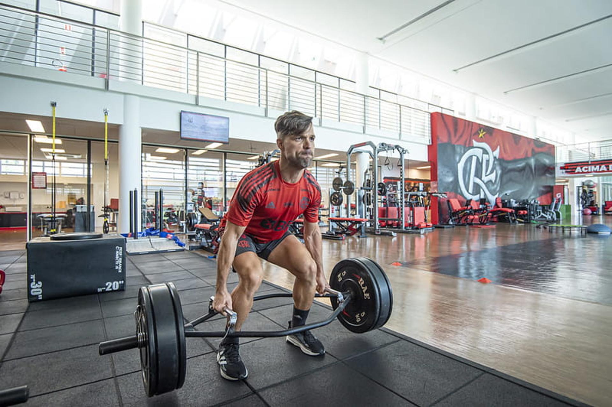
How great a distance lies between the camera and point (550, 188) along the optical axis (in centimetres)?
1466

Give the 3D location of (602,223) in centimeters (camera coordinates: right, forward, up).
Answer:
(903, 976, -60)

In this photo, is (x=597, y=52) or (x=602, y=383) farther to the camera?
(x=597, y=52)

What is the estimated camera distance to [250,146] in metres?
7.25

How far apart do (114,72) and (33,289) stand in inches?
197

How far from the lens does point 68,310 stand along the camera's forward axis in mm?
2086

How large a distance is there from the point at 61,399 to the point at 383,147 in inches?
255

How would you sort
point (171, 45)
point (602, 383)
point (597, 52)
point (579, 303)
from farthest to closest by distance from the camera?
point (597, 52) > point (171, 45) > point (579, 303) > point (602, 383)

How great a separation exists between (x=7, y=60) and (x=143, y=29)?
267cm

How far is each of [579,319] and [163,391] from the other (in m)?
2.14

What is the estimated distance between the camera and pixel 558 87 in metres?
11.2

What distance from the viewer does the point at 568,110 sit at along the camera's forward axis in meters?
13.9

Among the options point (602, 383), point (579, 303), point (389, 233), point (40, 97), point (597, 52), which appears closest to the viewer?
point (602, 383)

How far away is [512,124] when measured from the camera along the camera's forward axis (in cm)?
1519

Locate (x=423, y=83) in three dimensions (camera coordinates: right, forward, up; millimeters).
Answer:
(4292, 11727, 4397)

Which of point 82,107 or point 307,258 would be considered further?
point 82,107

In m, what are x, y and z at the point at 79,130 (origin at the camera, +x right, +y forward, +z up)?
(-4.09, 5.79, 1.32)

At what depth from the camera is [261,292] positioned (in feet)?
8.06

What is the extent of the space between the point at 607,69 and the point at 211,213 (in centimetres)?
1266

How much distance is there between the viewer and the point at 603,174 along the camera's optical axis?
41.4 feet

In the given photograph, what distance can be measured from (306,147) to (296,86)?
9122mm

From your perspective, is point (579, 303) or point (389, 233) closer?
point (579, 303)

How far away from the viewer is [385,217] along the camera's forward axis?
8.15m
